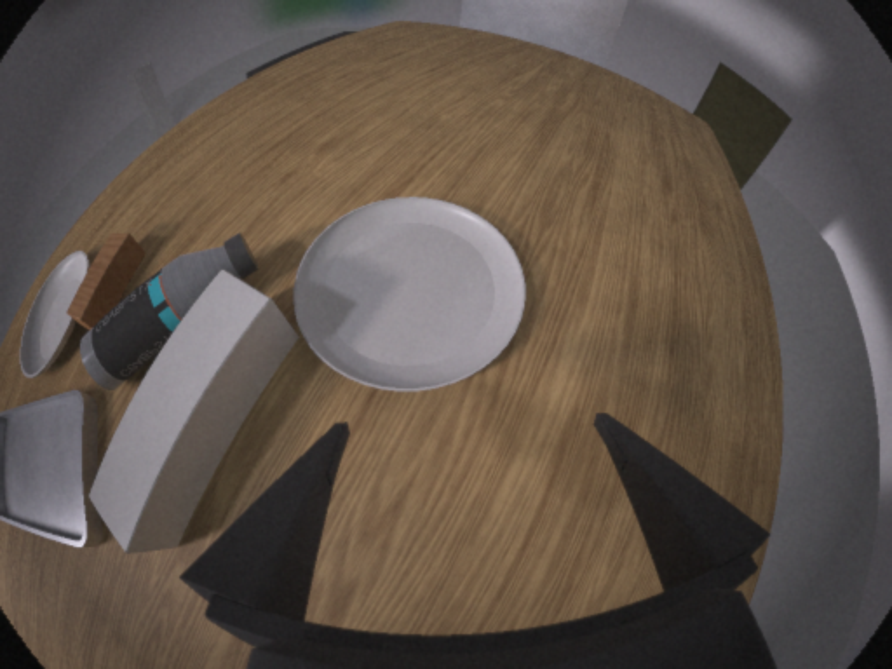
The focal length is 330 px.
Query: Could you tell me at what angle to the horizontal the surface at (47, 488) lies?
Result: 0 degrees.
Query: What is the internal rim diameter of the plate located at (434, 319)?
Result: 15 centimeters.
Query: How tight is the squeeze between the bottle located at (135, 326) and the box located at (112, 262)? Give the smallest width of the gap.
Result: 4 centimeters.
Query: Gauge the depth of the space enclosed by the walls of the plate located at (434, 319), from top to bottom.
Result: 1 centimeter.
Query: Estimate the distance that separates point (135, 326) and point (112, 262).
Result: 12 centimeters.
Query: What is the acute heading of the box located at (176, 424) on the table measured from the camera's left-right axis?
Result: 63 degrees.
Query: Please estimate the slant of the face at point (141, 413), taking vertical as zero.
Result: 90 degrees.
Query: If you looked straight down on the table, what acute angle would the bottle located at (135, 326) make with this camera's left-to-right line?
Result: 37 degrees.
